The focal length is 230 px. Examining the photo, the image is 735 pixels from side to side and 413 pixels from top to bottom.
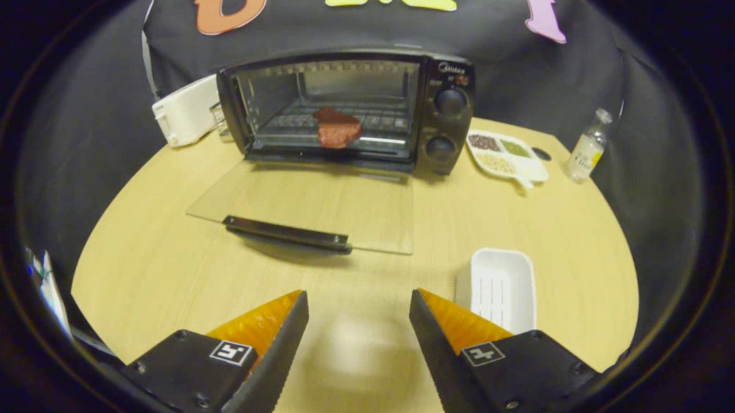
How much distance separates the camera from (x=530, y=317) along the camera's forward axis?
141 mm

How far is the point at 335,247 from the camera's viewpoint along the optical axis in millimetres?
203

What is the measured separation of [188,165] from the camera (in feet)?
1.286

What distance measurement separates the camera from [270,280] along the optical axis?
213mm

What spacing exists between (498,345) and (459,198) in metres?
0.272

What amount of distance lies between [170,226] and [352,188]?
30.6 centimetres

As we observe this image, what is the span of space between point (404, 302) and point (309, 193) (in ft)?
0.685

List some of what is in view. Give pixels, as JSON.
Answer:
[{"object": "small clear glass bottle", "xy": [588, 147]}, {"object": "black toaster oven", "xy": [346, 111]}]

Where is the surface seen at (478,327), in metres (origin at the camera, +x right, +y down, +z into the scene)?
(0.056, 0.070, 0.089)

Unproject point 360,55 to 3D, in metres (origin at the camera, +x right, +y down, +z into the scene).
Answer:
(-0.008, -0.204, 0.212)

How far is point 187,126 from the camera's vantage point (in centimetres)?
40.1

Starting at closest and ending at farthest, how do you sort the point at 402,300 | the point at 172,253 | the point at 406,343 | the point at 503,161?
the point at 406,343
the point at 402,300
the point at 172,253
the point at 503,161

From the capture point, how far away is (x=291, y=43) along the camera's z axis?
47.0cm

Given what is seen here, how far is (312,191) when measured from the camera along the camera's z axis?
321 mm

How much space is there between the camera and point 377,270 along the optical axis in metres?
0.228

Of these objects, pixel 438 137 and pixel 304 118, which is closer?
pixel 438 137

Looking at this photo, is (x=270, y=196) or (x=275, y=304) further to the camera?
(x=270, y=196)

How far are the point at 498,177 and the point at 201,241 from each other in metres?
0.474
